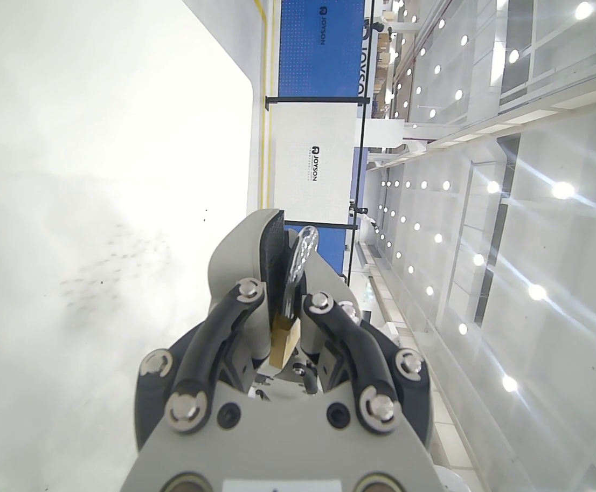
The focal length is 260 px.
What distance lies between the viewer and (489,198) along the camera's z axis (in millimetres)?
7318

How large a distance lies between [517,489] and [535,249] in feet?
19.252

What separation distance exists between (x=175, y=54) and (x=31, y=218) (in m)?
0.249

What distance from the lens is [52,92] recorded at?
6.45 inches

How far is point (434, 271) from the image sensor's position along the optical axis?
859.9cm

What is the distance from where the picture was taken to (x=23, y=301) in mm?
167

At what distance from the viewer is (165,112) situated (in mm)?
289

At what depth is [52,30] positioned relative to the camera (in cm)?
15.3

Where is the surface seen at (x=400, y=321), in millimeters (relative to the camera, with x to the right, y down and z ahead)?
(3409, 2517, 8730)

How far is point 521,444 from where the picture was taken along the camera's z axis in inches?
237.60

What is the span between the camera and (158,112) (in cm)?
27.9

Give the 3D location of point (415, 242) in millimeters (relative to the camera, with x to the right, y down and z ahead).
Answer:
(4210, -138, 9344)

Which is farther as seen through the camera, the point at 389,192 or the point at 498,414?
the point at 389,192

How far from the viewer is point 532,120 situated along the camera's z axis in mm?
6199

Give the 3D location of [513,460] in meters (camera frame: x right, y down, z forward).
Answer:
(5.282, 5.265, 5.987)

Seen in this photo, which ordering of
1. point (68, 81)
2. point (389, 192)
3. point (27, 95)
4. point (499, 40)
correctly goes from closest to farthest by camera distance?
point (27, 95) < point (68, 81) < point (499, 40) < point (389, 192)

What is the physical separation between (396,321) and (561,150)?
6.260 metres

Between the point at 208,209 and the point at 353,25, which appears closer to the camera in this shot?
the point at 208,209

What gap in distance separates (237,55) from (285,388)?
242.8cm

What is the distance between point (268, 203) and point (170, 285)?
2.947 metres

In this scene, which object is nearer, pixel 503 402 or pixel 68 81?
pixel 68 81

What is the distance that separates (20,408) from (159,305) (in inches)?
6.70

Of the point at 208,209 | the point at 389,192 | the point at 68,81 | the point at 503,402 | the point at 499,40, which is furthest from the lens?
the point at 389,192
